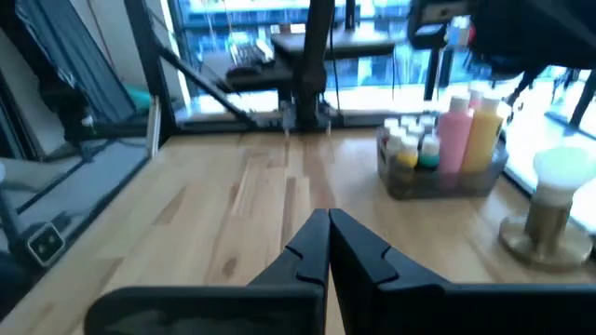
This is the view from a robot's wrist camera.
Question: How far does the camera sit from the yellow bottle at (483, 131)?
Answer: about 19 inches

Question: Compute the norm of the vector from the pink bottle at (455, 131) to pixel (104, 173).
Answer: about 27 inches

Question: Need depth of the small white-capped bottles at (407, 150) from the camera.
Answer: about 19 inches

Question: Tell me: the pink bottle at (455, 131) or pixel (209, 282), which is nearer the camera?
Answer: pixel (209, 282)

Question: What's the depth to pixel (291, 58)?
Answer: about 44 inches

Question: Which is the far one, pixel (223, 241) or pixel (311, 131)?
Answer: pixel (311, 131)

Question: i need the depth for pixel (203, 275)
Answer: about 16 inches

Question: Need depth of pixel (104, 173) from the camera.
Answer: about 25 inches

